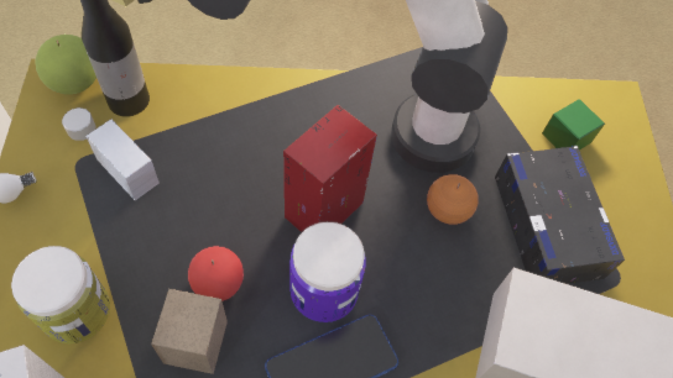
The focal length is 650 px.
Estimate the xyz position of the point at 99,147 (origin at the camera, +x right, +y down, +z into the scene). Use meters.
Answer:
(-0.300, -0.053, 0.812)

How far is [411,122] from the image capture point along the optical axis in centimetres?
88.9

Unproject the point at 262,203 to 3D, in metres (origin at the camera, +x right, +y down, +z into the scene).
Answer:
(-0.097, 0.019, 0.853)

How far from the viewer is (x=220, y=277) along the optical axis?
73.9 centimetres

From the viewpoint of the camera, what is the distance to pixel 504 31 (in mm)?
767

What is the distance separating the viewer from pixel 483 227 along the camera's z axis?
33.70 inches

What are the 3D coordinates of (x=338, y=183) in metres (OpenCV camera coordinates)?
(0.002, -0.006, 0.728)

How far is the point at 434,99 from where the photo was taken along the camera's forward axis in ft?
2.549

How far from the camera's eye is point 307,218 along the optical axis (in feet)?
2.583

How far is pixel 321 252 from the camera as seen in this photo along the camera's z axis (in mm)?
700

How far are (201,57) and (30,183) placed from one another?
3.384ft

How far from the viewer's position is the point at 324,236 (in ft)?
2.327

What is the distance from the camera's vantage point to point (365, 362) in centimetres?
75.0
